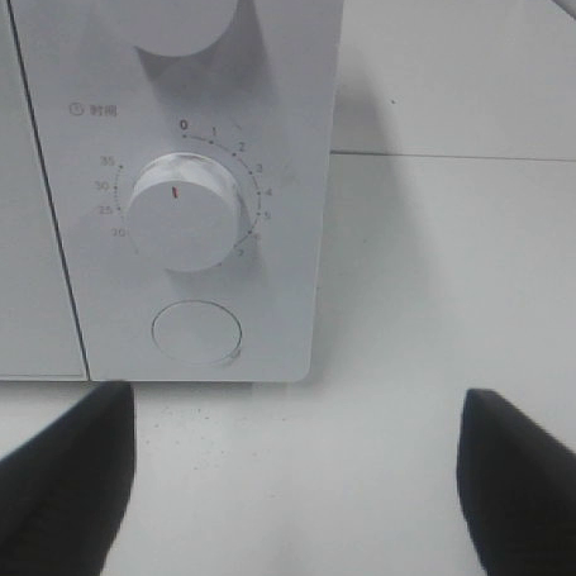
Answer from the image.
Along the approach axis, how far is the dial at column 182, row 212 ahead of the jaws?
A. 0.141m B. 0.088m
B.
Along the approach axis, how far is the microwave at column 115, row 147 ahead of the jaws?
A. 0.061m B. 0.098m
B.
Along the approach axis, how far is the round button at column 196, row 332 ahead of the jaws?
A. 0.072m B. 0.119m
B.
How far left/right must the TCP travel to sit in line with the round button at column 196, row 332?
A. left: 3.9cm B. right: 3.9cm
A.
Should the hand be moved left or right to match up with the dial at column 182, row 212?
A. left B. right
A.
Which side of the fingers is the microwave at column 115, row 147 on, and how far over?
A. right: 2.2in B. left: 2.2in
B.
